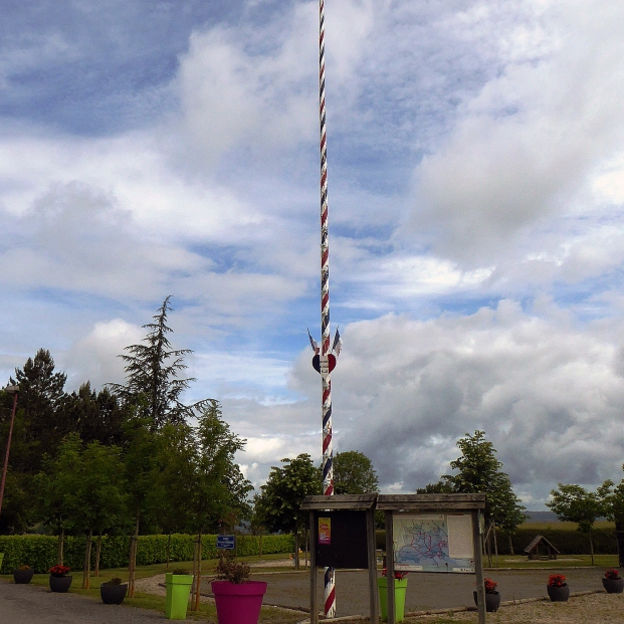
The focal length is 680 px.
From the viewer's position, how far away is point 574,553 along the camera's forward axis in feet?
165

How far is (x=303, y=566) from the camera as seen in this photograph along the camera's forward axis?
130ft

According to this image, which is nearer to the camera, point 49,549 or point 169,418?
point 49,549

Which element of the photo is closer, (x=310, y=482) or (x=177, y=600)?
(x=177, y=600)

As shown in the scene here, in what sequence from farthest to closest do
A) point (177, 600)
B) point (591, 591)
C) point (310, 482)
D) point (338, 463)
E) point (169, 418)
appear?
point (338, 463)
point (169, 418)
point (310, 482)
point (591, 591)
point (177, 600)

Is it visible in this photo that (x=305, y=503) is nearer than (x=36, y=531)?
Yes

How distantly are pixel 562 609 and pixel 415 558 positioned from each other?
7.14 m

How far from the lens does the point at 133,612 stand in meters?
16.5

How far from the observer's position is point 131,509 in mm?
22260

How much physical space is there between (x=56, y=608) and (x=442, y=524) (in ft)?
35.6

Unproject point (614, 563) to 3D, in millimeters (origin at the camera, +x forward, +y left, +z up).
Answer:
(39111, -17323, -14396)

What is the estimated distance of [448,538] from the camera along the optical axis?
12.3 meters

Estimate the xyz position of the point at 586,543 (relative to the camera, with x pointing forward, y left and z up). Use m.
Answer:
(49.56, -19.90, -16.78)

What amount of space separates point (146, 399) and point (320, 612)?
9340 millimetres

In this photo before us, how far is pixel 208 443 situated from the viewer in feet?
56.6

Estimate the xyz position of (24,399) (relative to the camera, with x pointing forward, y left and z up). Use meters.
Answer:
(55.90, 23.09, -7.04)

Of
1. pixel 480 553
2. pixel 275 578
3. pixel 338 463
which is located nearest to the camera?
pixel 480 553

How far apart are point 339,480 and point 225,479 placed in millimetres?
59506

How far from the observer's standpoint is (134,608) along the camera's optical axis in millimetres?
17437

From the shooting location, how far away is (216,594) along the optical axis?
13343 mm

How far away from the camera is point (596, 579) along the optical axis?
27.7 metres

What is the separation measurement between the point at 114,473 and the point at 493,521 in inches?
984

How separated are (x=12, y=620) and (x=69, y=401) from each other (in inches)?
1673
